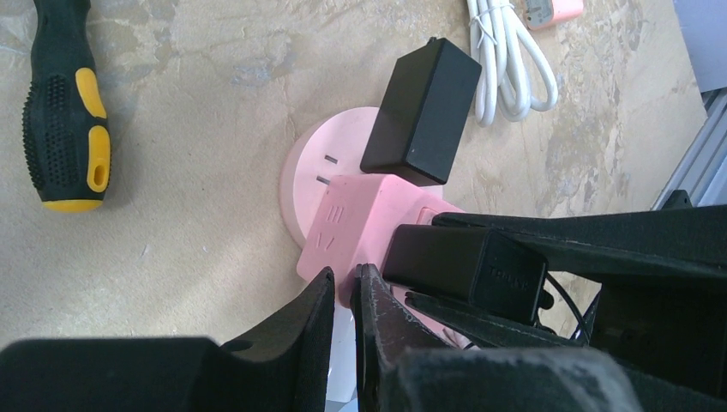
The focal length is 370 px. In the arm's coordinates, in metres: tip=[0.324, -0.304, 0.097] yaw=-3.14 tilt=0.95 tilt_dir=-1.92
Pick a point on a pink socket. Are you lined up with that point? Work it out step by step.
Pink socket: at (356, 223)
Spot straight below the gripper: (293, 251)
Offset right in the picture ≈ 0.005 m
Offset up in the picture ≈ 0.019 m
Picture right, in the arm's axes = (cos(yaw), sin(yaw)) = (cos(-3.14), sin(-3.14)) = (-1.000, -0.002)
Picture up, in the arm's axes = (-sin(yaw), cos(yaw)) = (0.002, -1.000)
Move = offset right * picture right + offset up * picture up = 0.005 * (-1.000, -0.002) + 0.019 * (0.002, -1.000) = (-0.005, -0.019) m
Target = tip + move = (0.324, -0.304) + (-0.005, -0.019) = (0.319, -0.323) m
Length of the move = sqrt((-0.005)^2 + (-0.019)^2) = 0.01965 m
Lined up (within 0.02 m)? 0.01965 < 0.02, so yes
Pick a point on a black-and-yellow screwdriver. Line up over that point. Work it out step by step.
Black-and-yellow screwdriver: at (64, 103)
Spot straight below the gripper: (293, 251)
Offset right in the picture ≈ -0.106 m
Offset up in the picture ≈ 0.067 m
Picture right, in the arm's axes = (cos(yaw), sin(yaw)) = (cos(-3.14), sin(-3.14)) = (-1.000, -0.002)
Picture up, in the arm's axes = (-sin(yaw), cos(yaw)) = (0.002, -1.000)
Move = offset right * picture right + offset up * picture up = -0.106 * (-1.000, -0.002) + 0.067 * (0.002, -1.000) = (0.106, -0.067) m
Target = tip + move = (0.324, -0.304) + (0.106, -0.067) = (0.430, -0.371) m
Length of the move = sqrt(0.106^2 + (-0.067)^2) = 0.125 m
Lined up to begin with (within 0.02 m)? 0.125 >= 0.02, so no
